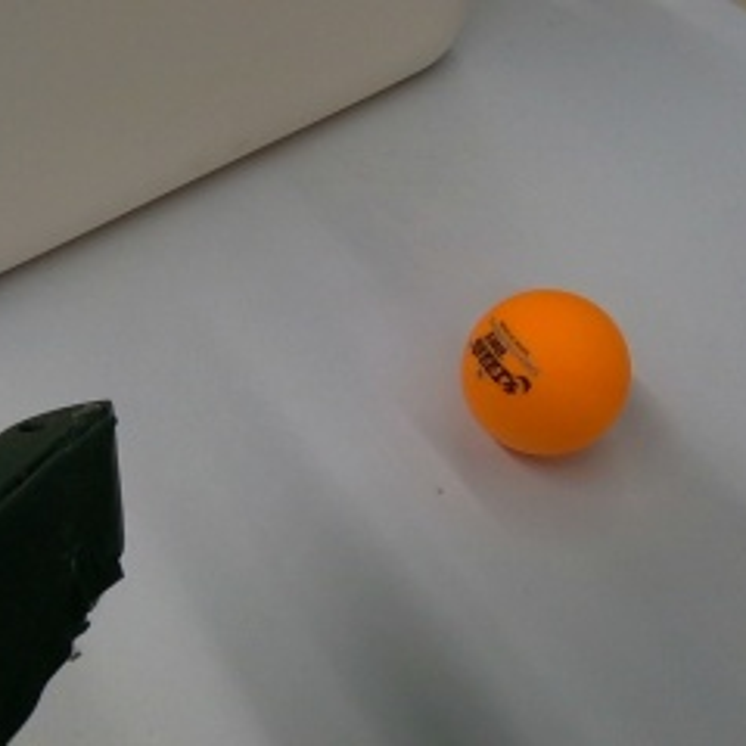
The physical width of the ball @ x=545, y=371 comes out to 37 millimetres.
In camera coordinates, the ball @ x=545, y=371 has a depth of 148 millimetres.
